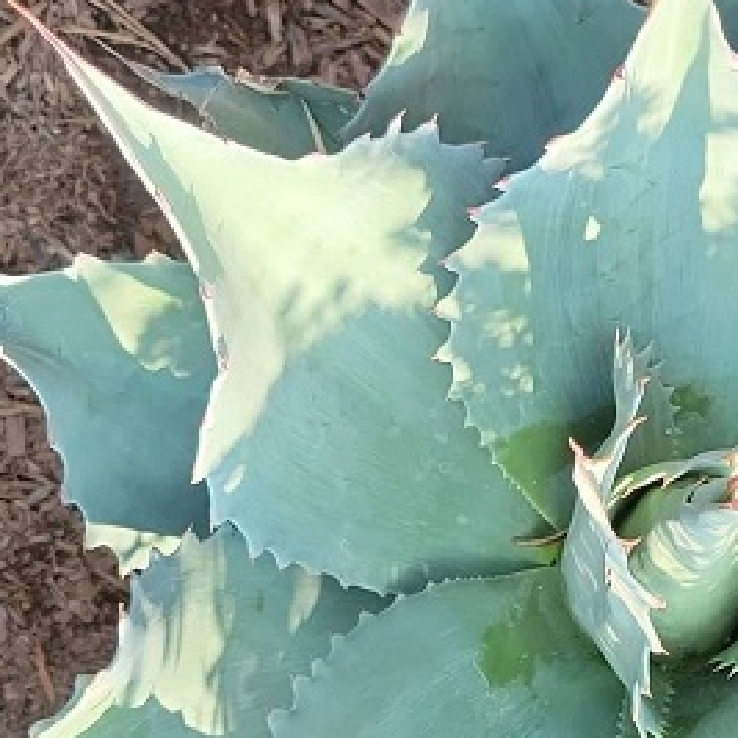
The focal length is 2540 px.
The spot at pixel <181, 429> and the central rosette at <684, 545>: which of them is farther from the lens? the spot at pixel <181, 429>
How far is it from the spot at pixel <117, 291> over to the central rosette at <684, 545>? 32.5 centimetres
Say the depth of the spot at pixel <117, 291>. 116.2 centimetres
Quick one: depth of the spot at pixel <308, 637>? 113.5 centimetres
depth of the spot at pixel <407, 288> 107.6 centimetres
